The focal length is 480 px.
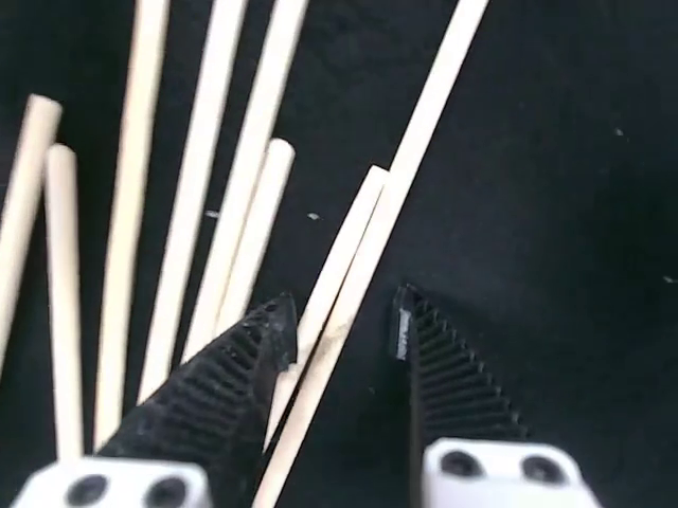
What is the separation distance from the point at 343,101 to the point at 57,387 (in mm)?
103

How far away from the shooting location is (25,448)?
13.1 centimetres

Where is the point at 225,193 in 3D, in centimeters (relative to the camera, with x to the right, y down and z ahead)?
(-2.5, -1.3, 11.4)

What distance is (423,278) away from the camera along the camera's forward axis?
121 mm

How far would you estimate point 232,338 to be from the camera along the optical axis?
4.20 inches

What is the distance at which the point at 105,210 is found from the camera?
0.380 feet

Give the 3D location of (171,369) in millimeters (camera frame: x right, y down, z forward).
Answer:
(-42, 32, 126)

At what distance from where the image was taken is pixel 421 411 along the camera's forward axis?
91 mm

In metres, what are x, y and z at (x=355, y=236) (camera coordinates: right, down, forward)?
(0.006, -0.003, 0.117)

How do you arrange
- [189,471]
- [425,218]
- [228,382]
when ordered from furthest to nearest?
[425,218], [228,382], [189,471]

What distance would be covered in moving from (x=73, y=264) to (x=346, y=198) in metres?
0.069

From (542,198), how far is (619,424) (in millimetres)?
67

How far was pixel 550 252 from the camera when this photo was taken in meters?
0.119

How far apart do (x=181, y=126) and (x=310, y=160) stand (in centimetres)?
3.0

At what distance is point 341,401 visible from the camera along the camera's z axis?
128 millimetres

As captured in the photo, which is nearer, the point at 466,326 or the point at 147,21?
the point at 147,21

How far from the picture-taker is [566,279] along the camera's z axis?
120 mm

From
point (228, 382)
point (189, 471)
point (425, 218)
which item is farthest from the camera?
point (425, 218)

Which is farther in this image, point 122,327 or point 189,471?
point 122,327

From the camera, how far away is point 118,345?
0.402 ft

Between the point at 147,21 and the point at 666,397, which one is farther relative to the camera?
the point at 666,397

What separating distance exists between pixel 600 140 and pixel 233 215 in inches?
3.45

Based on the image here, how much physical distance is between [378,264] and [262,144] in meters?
0.040
